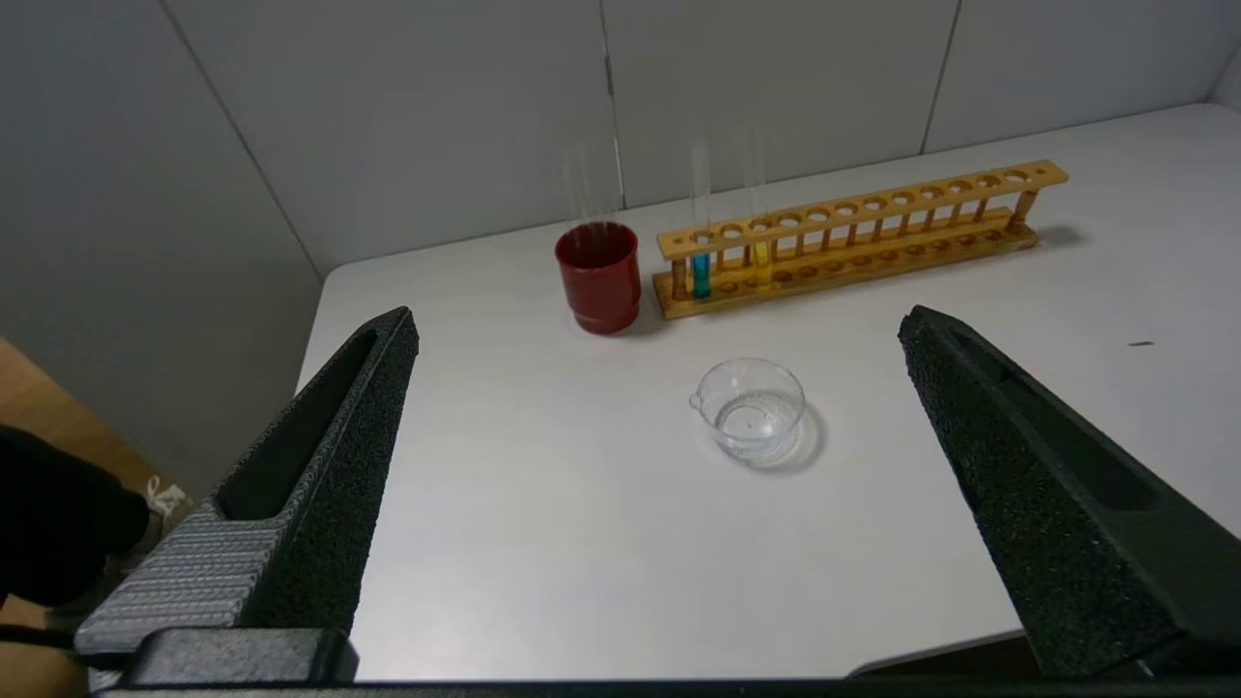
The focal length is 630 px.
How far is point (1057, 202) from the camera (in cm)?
68.6
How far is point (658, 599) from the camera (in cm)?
44.3
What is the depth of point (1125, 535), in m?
0.070
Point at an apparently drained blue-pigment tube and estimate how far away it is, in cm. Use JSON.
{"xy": [704, 258], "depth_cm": 61.2}
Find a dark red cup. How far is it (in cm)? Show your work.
Pixel: (596, 248)
Endpoints: (590, 223), (617, 331)
Size in pixels = √((617 − 590)² + (331 − 223)²) = 111 px
Actual size ≈ 11.1 cm
Distance from the camera = focal length × actual size / size in pixels = 630 × 11.1 / 111 = 63.0 cm
